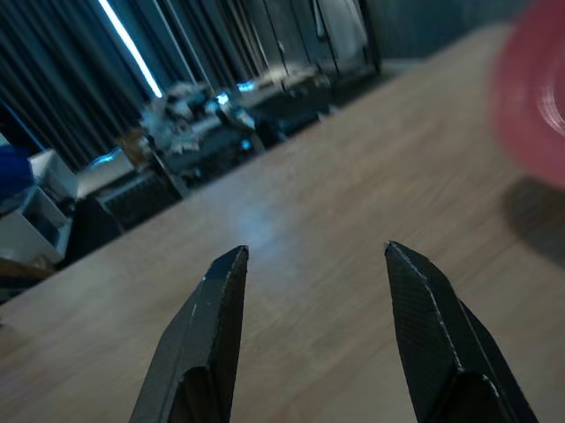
**Question:** How much distance separates the camera from the point at [531, 263]? No need to be exact. Say it as you would aloud.
**Answer:** twenty-three centimetres

**Question:** Estimate how far from the lens the point at [396, 186] is. No need to be exact. Say it as you would aloud.
**Answer:** thirty-six centimetres

**Question:** Estimate depth: the point at [199, 198]. No need to be exact. Say it as you would aloud.
**Answer:** fifty centimetres

**Question:** Give me the depth of the point at [202, 306]. No need to be exact. Say it as you would aloud.
**Answer:** eight centimetres

